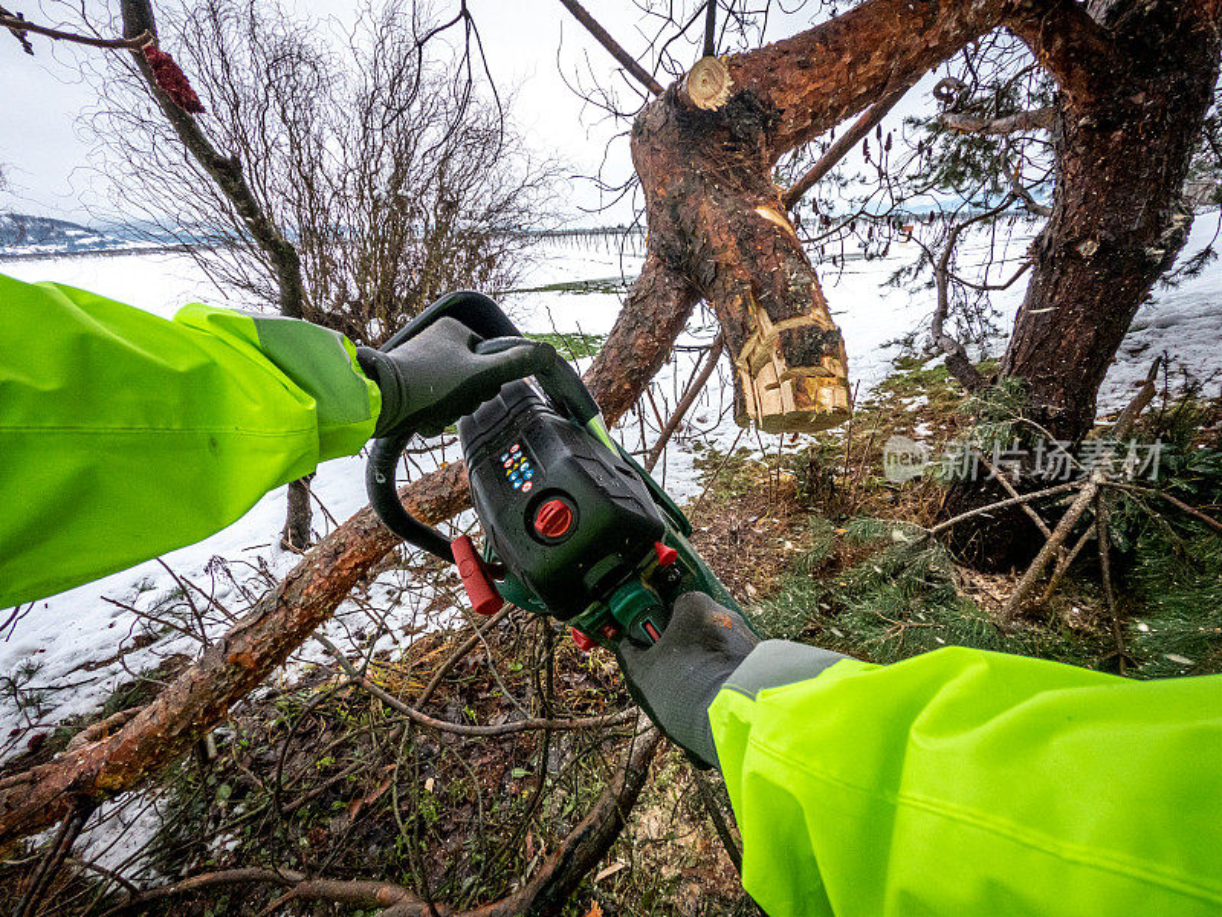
Operator: Estimate the dark work glove @ [707, 670]'s real width, not how big it looks in the image. Use a full sentence.
Robot: The dark work glove @ [707, 670] measures 11.1 centimetres across.
Operator: The dark work glove @ [707, 670] to the electric chainsaw @ [552, 503], how far? Use a full sentence.
Robot: In the real scene, the dark work glove @ [707, 670] and the electric chainsaw @ [552, 503] are separated by 15.1 centimetres, point to point.
